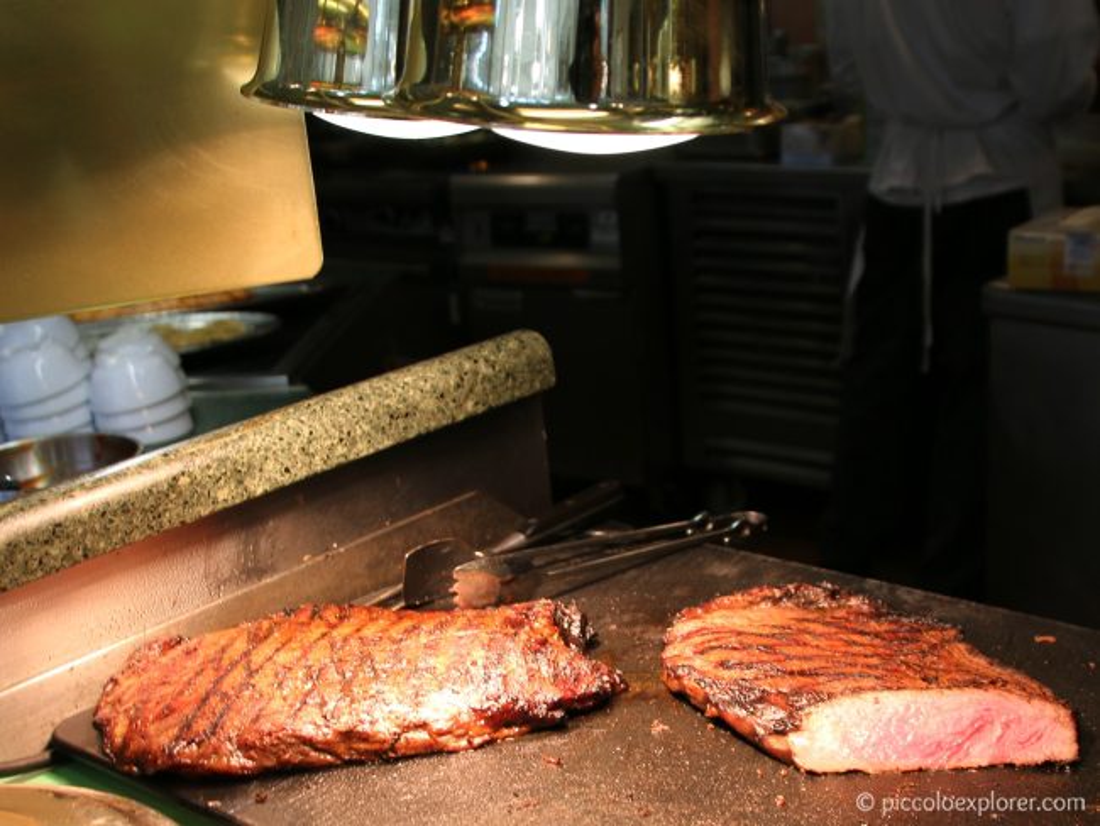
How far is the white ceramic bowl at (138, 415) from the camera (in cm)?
296.5
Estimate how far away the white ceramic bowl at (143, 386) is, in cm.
293.9
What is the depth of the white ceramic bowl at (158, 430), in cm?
299.8
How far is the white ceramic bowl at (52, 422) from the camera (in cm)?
292.2
